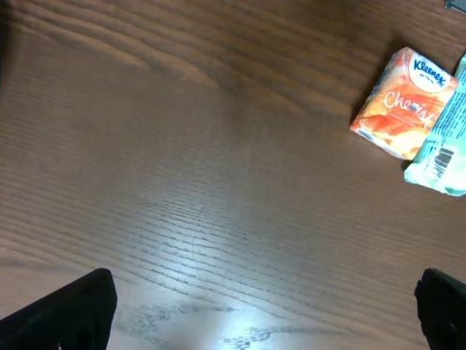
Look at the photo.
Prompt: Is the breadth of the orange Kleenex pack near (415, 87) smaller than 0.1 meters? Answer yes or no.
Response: yes

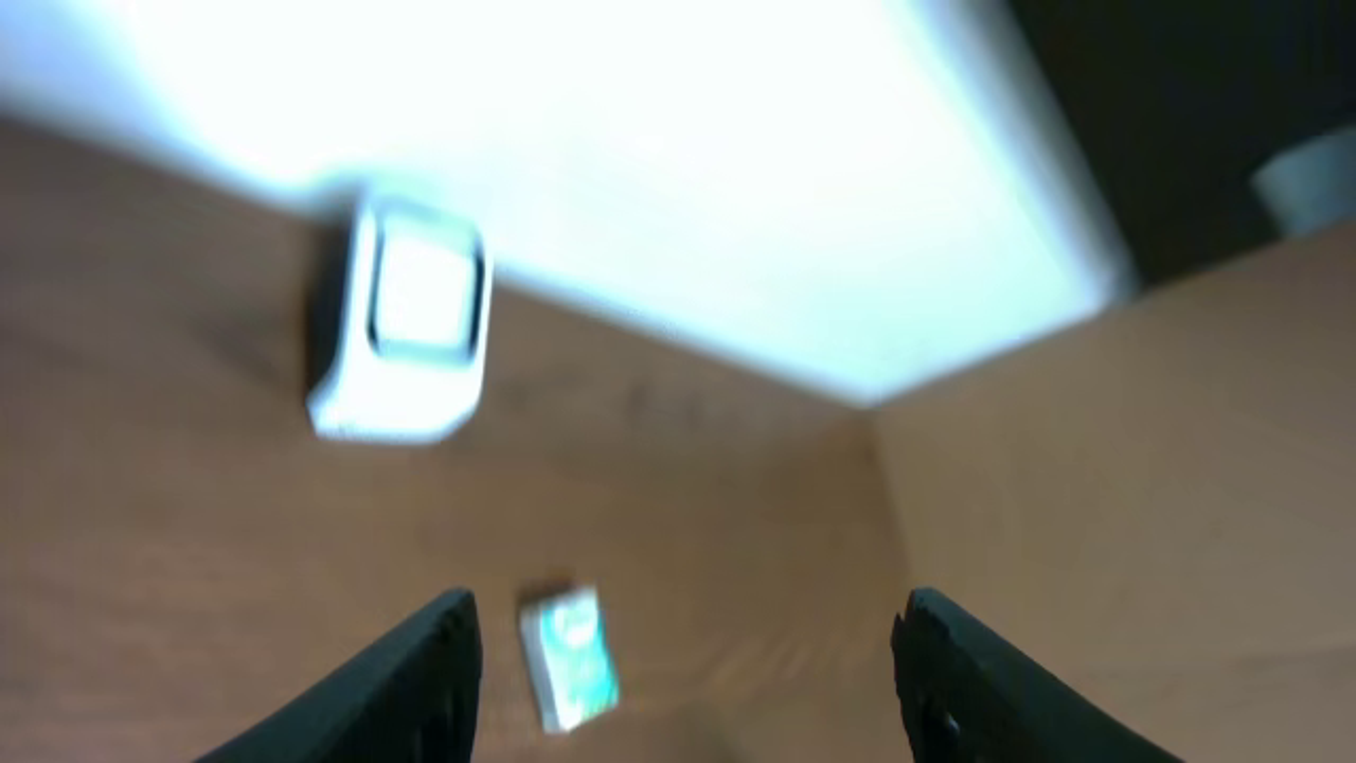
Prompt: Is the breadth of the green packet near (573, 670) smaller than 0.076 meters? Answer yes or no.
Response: yes

